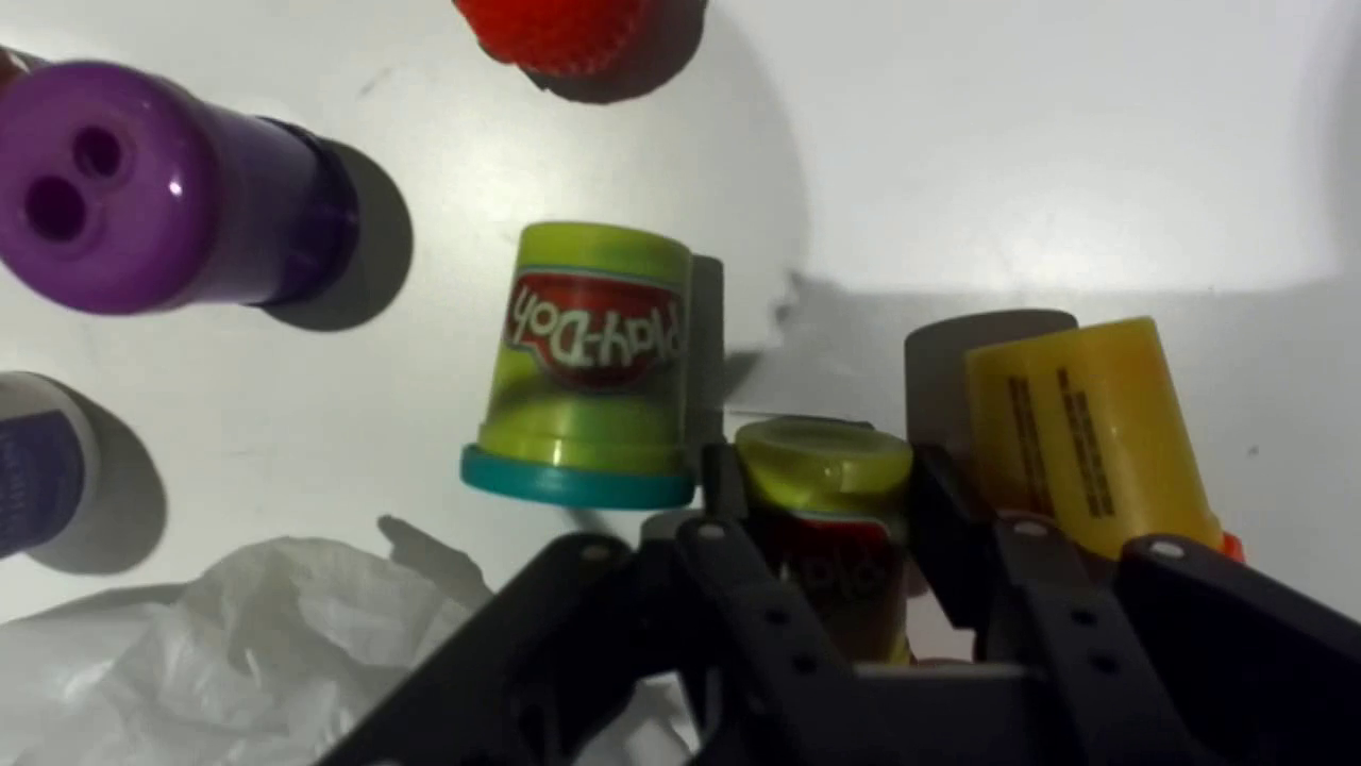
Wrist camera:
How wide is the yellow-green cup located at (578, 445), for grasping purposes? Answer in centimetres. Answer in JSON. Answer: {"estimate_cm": 3.8}
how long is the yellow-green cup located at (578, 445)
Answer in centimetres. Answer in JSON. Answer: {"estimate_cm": 5.5}
